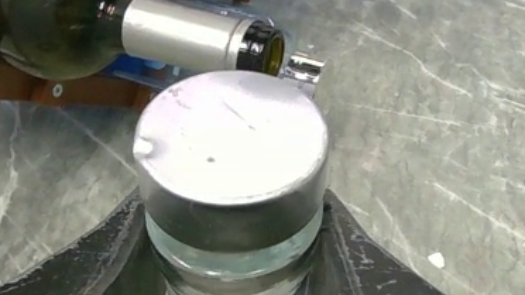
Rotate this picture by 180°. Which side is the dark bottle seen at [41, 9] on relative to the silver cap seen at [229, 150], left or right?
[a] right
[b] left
a
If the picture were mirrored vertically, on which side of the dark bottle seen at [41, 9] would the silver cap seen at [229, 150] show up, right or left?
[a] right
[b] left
a
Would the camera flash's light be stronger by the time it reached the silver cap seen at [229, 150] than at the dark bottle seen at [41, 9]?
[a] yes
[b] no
a
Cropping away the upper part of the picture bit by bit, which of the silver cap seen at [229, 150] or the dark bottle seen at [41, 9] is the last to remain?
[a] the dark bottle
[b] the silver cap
b
